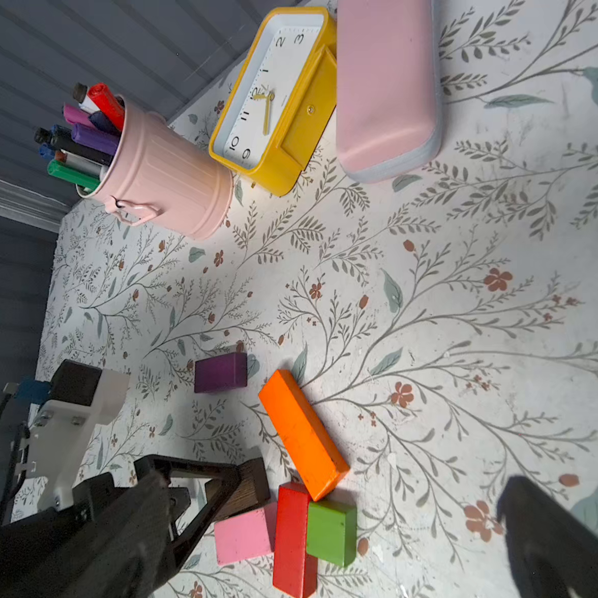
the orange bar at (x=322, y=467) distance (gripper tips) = 5.9 inches
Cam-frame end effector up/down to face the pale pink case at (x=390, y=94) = up
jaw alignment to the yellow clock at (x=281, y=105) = 2.2 inches to the left and 3.8 inches up
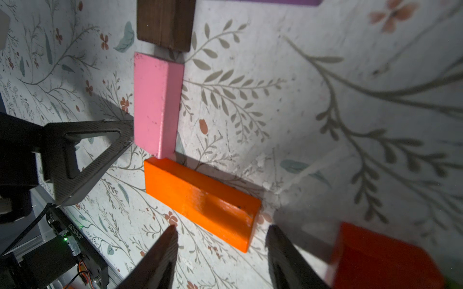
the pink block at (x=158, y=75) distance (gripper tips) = 3.7 inches
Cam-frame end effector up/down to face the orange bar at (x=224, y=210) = up
